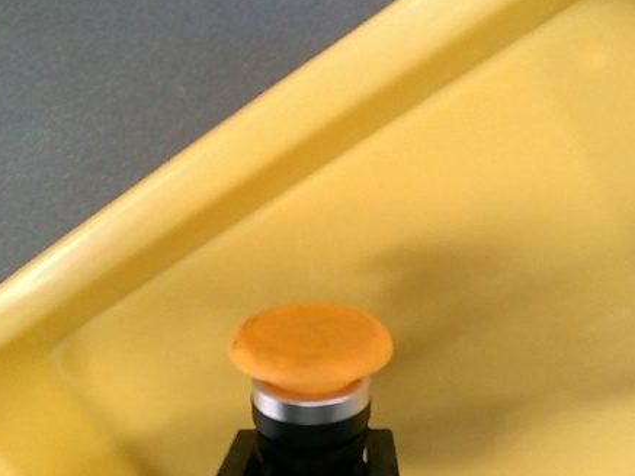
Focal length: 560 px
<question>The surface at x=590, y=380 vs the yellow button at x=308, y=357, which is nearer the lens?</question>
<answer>That's the yellow button at x=308, y=357.</answer>
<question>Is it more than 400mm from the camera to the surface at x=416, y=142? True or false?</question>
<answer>False.</answer>
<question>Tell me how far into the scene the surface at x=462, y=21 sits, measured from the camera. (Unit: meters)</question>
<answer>The camera is 0.136m from the surface at x=462, y=21.</answer>
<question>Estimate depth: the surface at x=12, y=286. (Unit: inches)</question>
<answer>The camera is 6.4in from the surface at x=12, y=286.</answer>
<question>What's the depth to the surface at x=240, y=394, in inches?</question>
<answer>That's 7.6in.</answer>
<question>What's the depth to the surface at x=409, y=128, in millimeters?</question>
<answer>The depth is 164mm.</answer>
